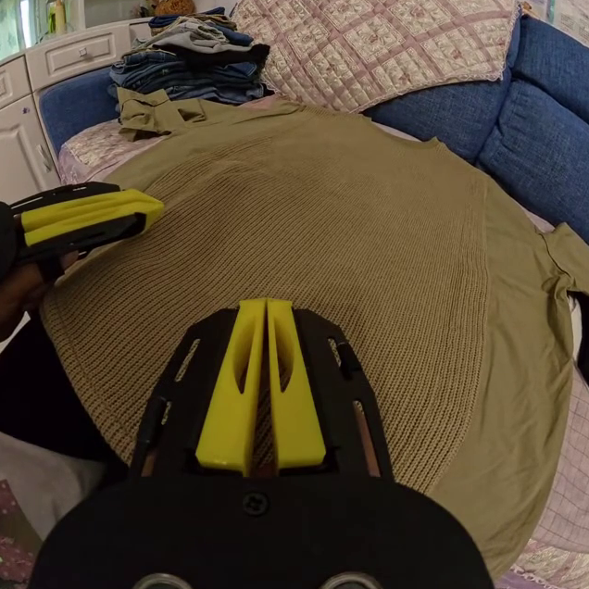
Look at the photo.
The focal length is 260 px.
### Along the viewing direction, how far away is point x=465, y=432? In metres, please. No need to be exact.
Roughly 0.27 metres from the viewpoint.

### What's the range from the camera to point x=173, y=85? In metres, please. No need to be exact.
Point x=173, y=85 sits about 0.93 metres away.

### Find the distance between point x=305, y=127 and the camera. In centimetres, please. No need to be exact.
Somewhere near 94 centimetres.

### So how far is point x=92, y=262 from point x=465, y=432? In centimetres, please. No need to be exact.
~63 centimetres

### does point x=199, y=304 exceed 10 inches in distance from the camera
Yes.

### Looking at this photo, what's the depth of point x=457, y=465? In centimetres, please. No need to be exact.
Looks like 25 centimetres.

